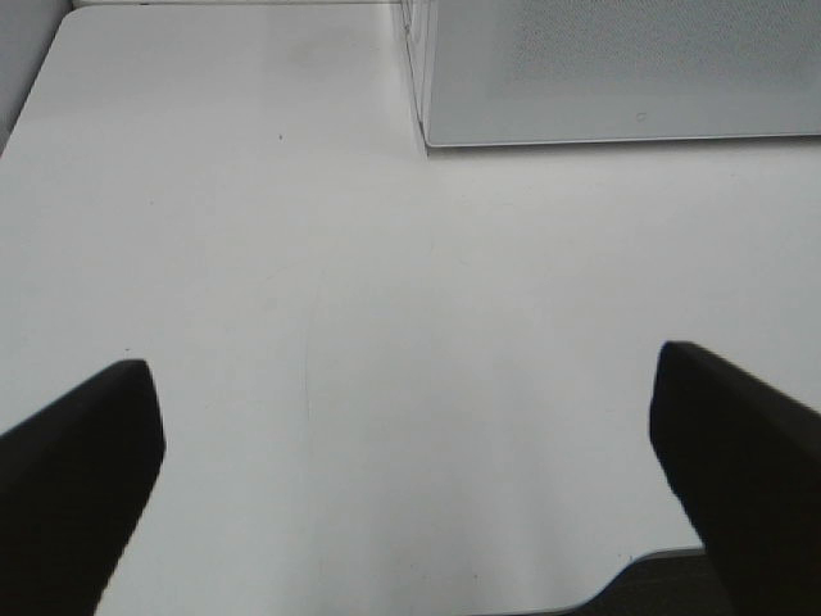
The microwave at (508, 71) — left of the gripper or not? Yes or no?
no
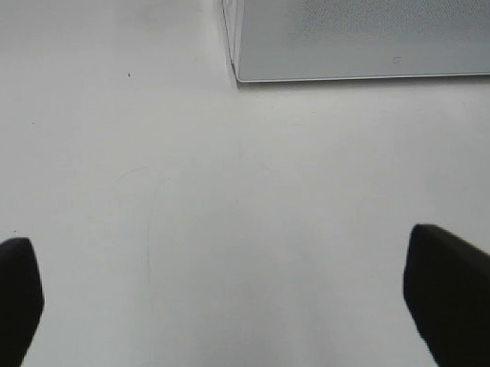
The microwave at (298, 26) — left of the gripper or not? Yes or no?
no
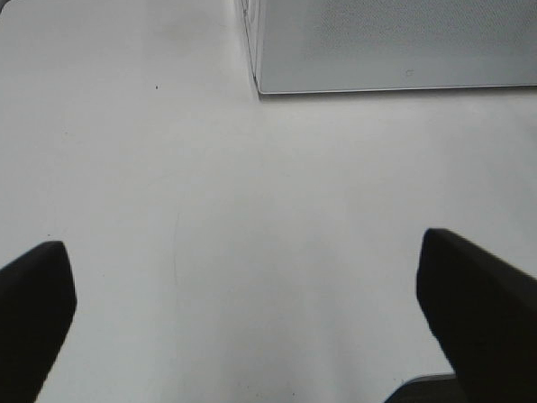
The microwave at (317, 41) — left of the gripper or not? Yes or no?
no
